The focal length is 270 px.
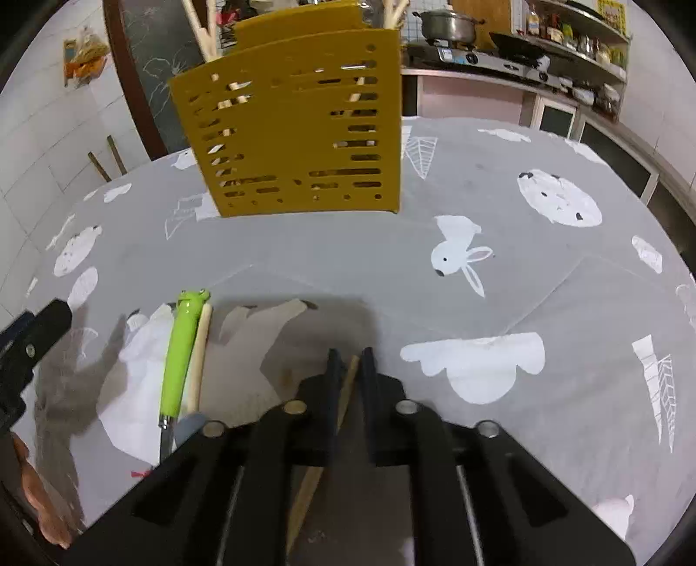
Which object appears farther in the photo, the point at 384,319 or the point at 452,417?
the point at 384,319

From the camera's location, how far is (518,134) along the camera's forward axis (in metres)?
0.271

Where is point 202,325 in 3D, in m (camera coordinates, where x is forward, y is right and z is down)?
(0.138, -0.084, 0.023)

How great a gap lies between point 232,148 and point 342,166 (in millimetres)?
80

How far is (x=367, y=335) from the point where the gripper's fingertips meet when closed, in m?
0.015

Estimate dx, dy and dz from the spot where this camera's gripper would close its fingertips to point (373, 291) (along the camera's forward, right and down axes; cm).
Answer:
(1.9, 1.2, -3.4)

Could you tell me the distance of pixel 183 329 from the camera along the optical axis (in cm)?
13.5

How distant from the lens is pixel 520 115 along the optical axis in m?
0.861

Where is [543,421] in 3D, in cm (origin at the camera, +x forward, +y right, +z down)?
(9.3, 9.5, 6.6)

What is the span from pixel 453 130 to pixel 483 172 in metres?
0.100

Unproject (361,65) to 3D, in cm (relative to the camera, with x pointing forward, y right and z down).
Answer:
(11.5, 0.7, -12.5)

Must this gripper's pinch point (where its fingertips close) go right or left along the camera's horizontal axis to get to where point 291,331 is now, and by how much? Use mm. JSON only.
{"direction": "left", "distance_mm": 31}

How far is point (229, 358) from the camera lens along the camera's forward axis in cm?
13.0

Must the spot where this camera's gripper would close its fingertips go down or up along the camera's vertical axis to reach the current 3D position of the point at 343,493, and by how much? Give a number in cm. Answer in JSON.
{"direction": "down", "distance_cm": 5.0}

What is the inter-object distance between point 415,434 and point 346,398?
5.2cm

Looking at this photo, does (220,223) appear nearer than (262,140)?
No

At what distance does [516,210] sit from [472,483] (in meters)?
0.200

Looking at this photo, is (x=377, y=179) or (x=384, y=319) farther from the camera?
(x=377, y=179)

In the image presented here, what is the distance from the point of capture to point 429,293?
0.145 m

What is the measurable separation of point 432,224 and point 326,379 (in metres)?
0.130

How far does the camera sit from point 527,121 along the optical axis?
85.2 cm

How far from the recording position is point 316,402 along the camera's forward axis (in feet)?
0.276

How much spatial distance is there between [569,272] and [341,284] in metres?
0.160

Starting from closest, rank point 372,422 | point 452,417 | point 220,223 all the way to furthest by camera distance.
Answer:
point 372,422, point 452,417, point 220,223

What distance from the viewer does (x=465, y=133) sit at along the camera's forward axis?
26.6 centimetres

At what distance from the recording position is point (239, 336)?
0.138m

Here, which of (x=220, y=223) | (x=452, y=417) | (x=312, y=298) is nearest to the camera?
(x=452, y=417)
